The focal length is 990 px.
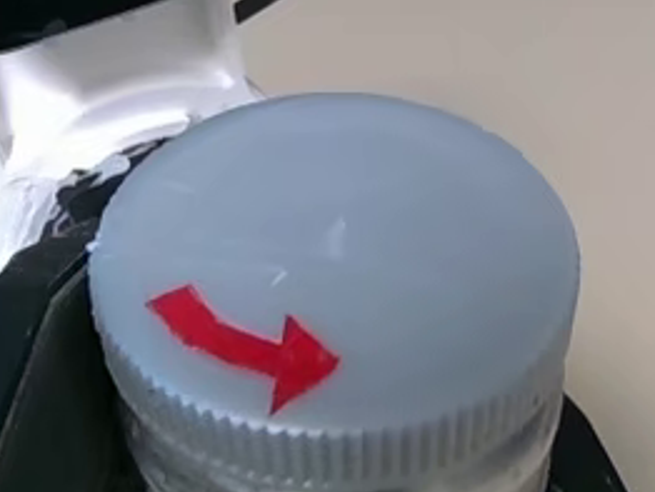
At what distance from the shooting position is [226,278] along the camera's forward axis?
10.1 cm

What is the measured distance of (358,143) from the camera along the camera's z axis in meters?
0.116

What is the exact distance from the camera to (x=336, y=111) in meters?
0.120

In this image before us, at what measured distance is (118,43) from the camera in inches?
7.12

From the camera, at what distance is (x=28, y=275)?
10.2 centimetres

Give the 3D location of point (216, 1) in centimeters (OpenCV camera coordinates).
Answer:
(-2.1, -4.6, 18.4)

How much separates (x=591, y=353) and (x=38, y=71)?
209mm

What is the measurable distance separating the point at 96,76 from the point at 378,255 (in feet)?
0.325

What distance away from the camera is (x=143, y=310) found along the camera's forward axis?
0.099m

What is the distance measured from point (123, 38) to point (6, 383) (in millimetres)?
106

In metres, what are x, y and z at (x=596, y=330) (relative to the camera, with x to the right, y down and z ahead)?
(0.089, 0.028, 0.327)

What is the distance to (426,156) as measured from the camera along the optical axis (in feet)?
0.380

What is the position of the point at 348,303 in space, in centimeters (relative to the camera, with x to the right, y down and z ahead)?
(0.2, 0.6, 10.2)

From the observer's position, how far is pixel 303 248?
104 mm

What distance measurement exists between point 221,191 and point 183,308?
1.7 cm

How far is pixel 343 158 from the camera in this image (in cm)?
11.4
